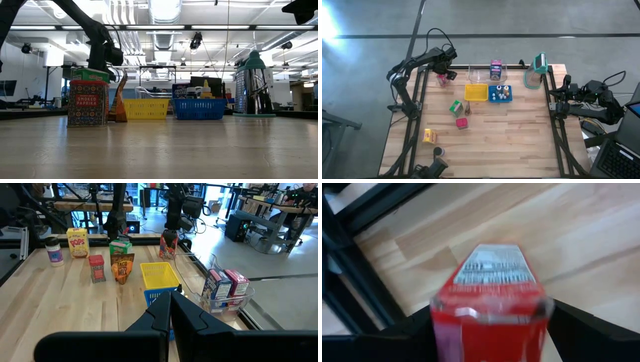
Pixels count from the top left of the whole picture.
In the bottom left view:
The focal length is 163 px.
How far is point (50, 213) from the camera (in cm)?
71.2
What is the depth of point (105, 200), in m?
1.66
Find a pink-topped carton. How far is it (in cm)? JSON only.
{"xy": [237, 284], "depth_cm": 42.7}
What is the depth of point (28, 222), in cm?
68.3
